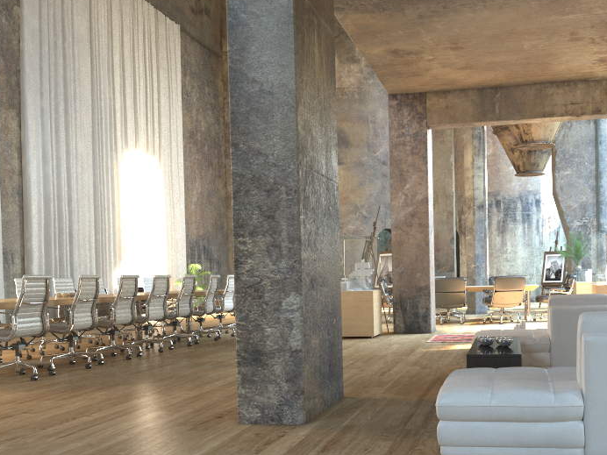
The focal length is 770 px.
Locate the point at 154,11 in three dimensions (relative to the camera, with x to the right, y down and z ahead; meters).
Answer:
(-4.14, -6.02, 22.75)

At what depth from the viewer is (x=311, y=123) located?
5.23 meters

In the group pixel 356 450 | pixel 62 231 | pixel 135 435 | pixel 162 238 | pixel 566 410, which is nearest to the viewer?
pixel 566 410

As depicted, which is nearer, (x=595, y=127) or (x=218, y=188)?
(x=595, y=127)

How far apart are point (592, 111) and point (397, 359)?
5742 millimetres

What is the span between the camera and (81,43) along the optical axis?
18.8m

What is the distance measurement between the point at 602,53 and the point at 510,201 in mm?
14977

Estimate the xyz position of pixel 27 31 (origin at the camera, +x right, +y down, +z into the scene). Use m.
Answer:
(-5.65, -3.98, 16.80)

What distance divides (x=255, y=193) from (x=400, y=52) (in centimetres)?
593

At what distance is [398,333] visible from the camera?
1229cm

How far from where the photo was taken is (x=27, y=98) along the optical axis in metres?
16.6

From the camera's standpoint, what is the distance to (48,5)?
17548mm

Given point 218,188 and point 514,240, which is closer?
point 514,240

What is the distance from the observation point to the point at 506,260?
979 inches

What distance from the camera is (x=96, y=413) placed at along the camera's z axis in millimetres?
5469

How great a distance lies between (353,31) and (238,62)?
4.69m

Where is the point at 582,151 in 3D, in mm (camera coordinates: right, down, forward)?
(6524, -1785, 17839)

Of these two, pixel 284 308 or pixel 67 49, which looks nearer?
pixel 284 308

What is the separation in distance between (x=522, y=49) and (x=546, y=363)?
5.06 m

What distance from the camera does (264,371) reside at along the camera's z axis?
4.85 m

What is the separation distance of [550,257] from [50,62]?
1339cm

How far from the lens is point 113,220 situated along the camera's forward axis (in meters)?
19.7

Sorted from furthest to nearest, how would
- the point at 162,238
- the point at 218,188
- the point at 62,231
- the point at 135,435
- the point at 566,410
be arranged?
the point at 218,188
the point at 162,238
the point at 62,231
the point at 135,435
the point at 566,410
